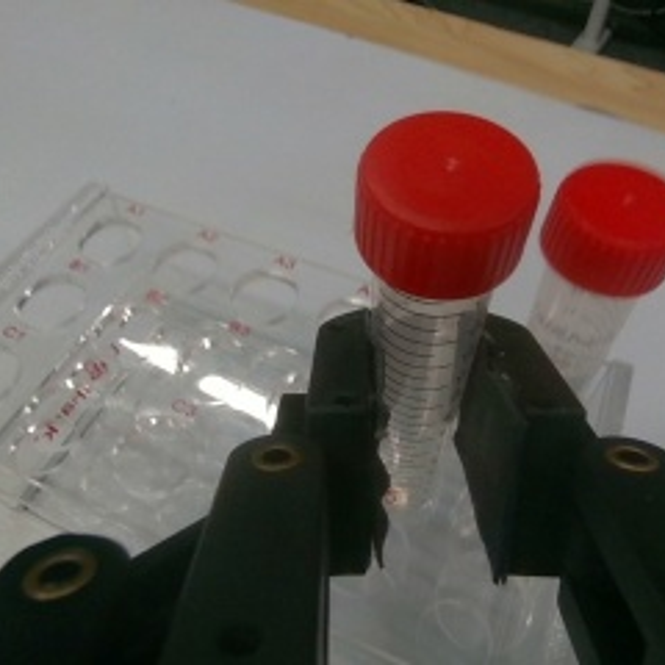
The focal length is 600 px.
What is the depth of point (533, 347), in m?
0.092
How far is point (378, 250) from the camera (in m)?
0.066
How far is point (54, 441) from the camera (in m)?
0.129
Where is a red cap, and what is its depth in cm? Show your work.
Position in the image: (447, 173)
Opposite edges: (441, 298), (453, 113)
Size in pixels = √((453 - 441)² + (298 - 113)²) = 185 px
Real size ≈ 2.1 cm
Depth = focal length × real size / size in pixels = 600 × 2.1 / 185 = 6.8 cm
